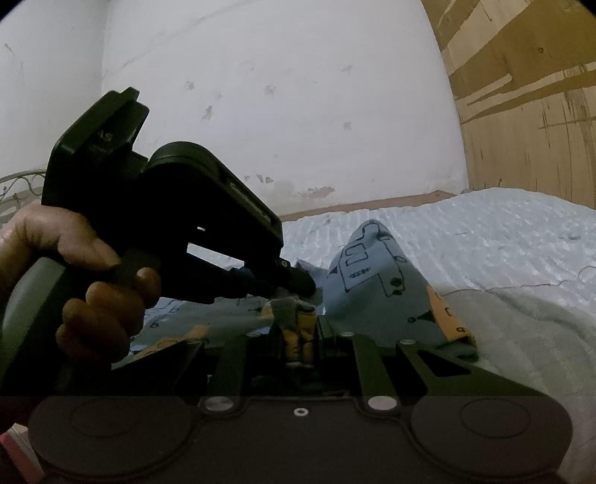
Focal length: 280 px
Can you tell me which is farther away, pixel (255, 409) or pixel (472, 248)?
pixel (472, 248)
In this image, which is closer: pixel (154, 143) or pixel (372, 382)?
pixel (372, 382)
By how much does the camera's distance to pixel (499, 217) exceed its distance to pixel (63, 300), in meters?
0.280 m
